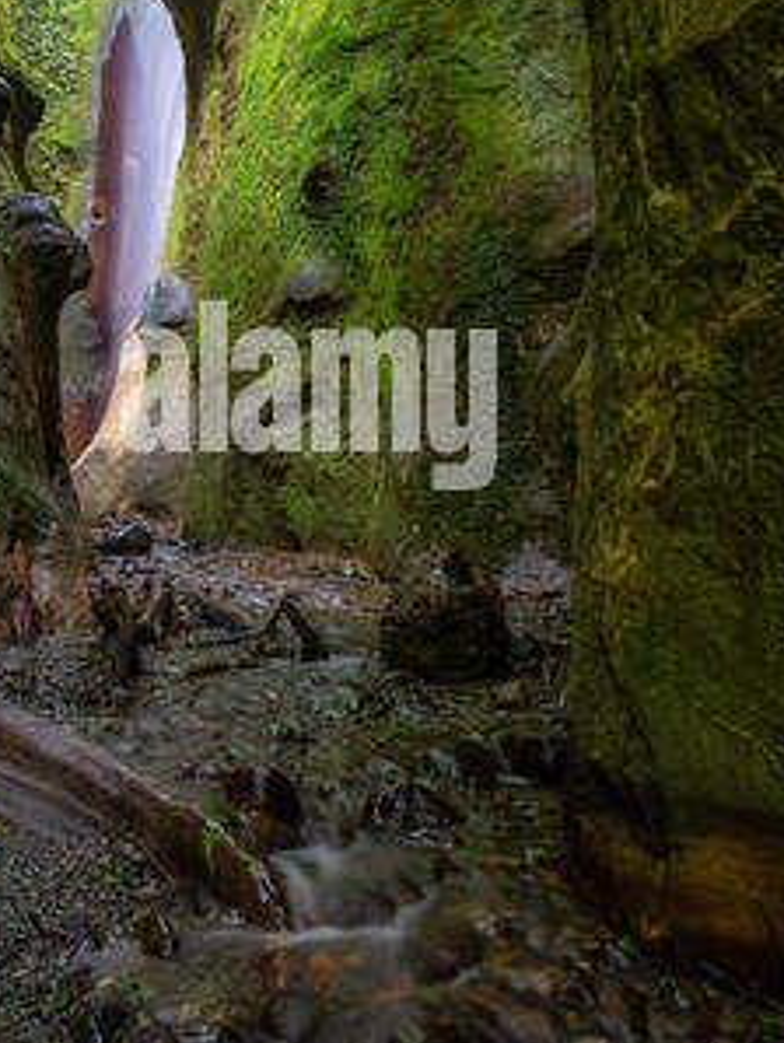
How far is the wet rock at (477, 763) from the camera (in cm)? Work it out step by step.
Edges: (466, 737), (488, 790)
Physical size ≈ 22.0 cm
Size in the image = sqrt((488 - 466)^2 + (790 - 737)^2) = 57 px
Focal length ≈ 830 px
Distance = focal length * physical size / size in the image = 830 * 22.0 / 57 = 320.4 cm
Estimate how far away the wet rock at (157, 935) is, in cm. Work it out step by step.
Edges: (156, 906), (156, 957)
Physical size ≈ 13.0 cm
Size in the image = 957 - 906 = 51 px
Distance = focal length * physical size / size in the image = 830 * 13.0 / 51 = 211.6 cm
